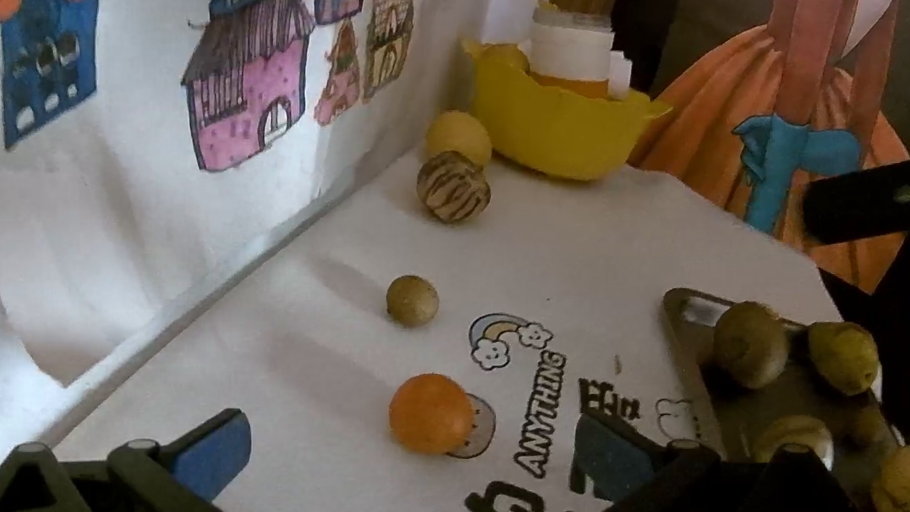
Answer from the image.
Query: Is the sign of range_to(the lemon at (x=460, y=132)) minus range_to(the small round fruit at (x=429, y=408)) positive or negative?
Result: positive
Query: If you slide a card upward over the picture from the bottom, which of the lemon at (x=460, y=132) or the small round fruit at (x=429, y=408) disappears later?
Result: the lemon
